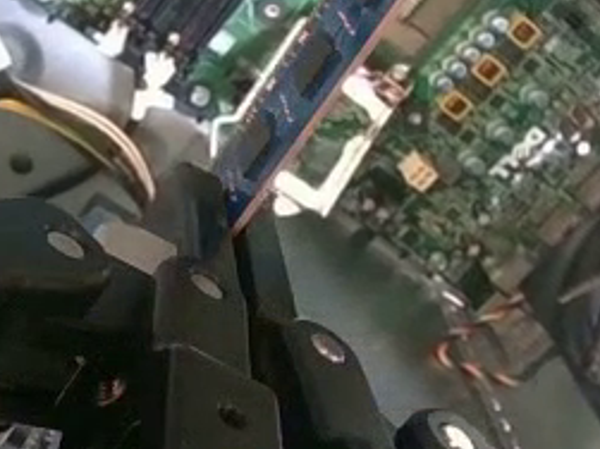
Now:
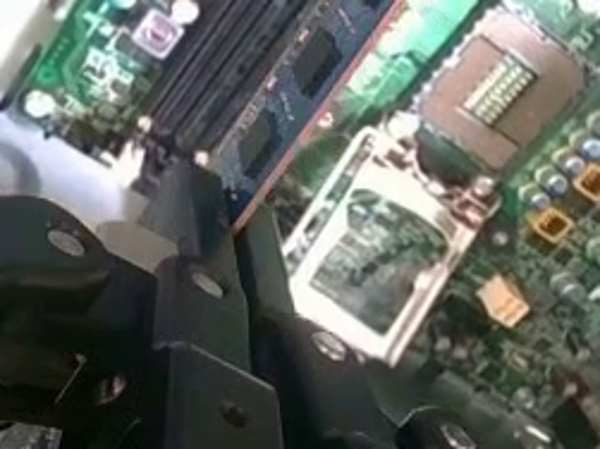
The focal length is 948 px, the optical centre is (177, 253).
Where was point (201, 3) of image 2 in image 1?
out of view
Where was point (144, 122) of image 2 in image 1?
[128, 6]
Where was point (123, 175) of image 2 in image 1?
[109, 48]
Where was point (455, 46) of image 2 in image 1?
out of view
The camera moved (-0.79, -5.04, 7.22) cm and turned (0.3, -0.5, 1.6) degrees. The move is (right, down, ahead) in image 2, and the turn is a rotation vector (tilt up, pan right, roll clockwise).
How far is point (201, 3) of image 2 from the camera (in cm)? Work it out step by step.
Match in image 1: out of view, so can't triangulate
Estimated depth ≈ 26.0 cm
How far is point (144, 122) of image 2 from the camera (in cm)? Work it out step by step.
Match in image 1: (128, 6)
Lens distortion: small
With the camera's turn undone = (128, 6) rotated by (-0.3, 0.5, -1.6) degrees = (130, 13)
Shift in y = 13 - 122 = -109 px
Pixels from centre = 13 - 253 = -240 px
Depth = (focal length · move down - pixels from centre · move ahead) / shift = (948 · (-5.04) - (-240) · 7.22) / (-109) = (-4777.92 - (-1732.8)) / (-109) = -3045.12 / (-109) = 27.9 cm
